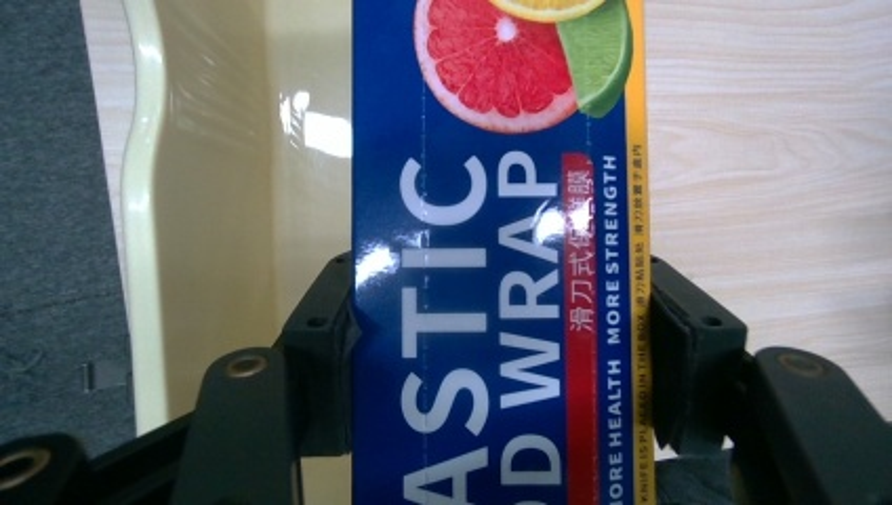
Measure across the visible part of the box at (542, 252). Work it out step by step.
Actual span ≈ 5.3 cm
Endpoints: (354, 252), (649, 252)
Span in the image = 649 - 354 = 295 px
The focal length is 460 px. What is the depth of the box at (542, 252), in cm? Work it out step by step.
Distance from the camera = focal length × actual span / span in the image = 460 × 5.3 / 295 = 8.3 cm
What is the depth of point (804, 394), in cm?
6.0
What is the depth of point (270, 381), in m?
0.063
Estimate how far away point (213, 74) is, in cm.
20.4
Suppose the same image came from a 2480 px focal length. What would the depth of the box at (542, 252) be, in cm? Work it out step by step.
Distance from the camera = focal length × actual span / span in the image = 2480 × 5.3 / 295 = 44.6 cm
